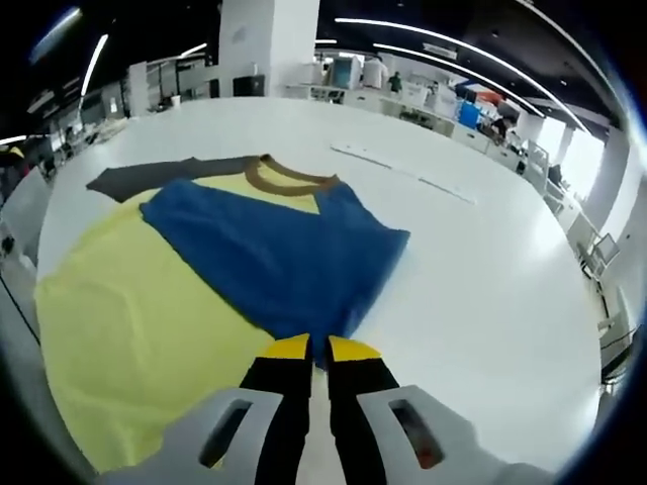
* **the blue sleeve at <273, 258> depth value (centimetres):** 17.8
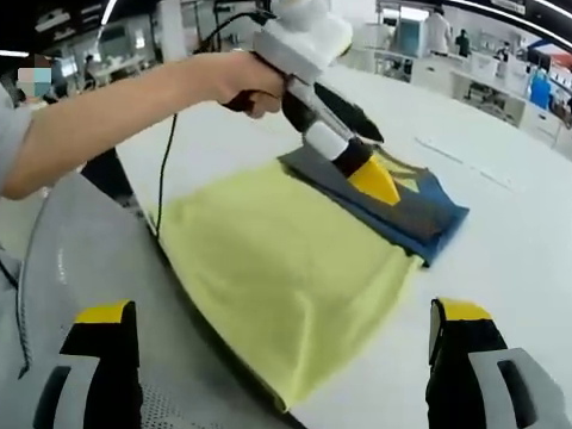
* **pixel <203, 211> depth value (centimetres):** 37.6
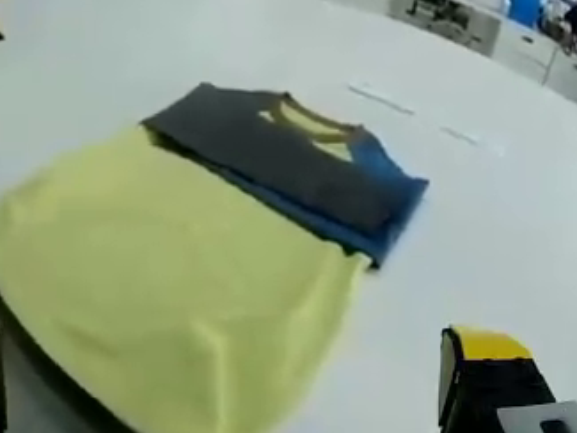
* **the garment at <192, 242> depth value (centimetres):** 32.8
